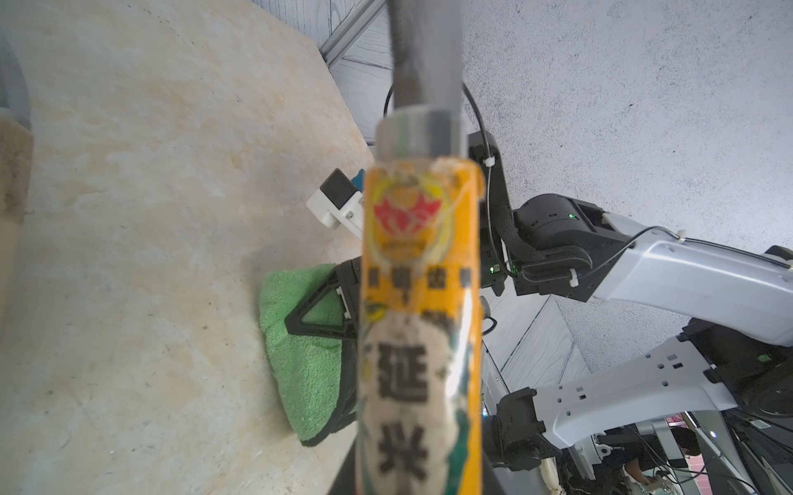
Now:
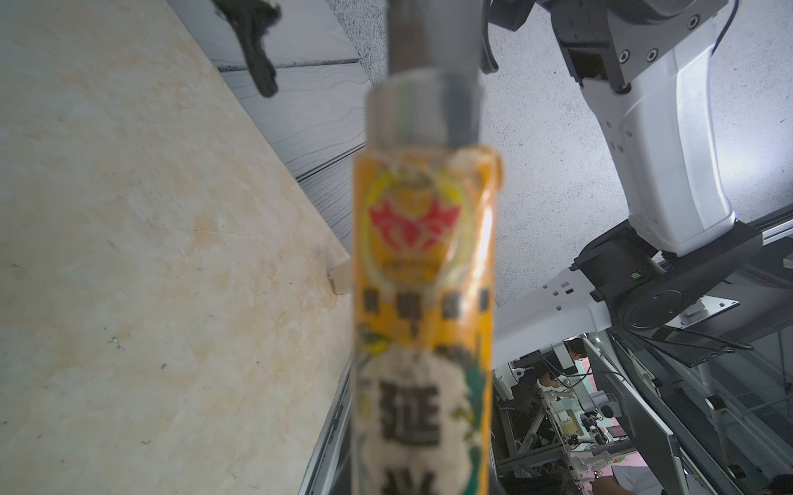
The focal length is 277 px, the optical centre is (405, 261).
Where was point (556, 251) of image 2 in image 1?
[666, 325]
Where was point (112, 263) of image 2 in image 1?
hidden
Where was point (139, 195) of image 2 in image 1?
[331, 246]
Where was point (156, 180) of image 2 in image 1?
[338, 235]
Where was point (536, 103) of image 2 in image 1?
[650, 178]
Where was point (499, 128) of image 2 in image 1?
[607, 199]
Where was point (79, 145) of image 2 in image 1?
[308, 214]
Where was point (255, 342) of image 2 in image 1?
hidden
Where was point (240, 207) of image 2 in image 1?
hidden
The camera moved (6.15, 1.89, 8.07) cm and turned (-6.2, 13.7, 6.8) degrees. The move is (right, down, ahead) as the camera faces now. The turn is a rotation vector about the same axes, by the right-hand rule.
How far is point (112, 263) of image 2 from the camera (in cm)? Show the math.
Match in image 1: hidden, so can't triangulate
Depth by eye ≈ 22.5 cm
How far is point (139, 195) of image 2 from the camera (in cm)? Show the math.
Match in image 1: (331, 246)
Lens distortion: small
Without the rotation = (331, 246) rotated by (6.2, -13.7, -6.8) degrees = (249, 227)
Shift in x = 249 - 139 = 110 px
Pixels from centre = 249 - 405 = -156 px
Depth = (focal length * move right - pixels from centre * move ahead) / shift = (277 * 6.15 - (-156) * 8.07) / 110 = (1703.55 - (-1258.92)) / 110 = 2962.47 / 110 = 26.9 cm
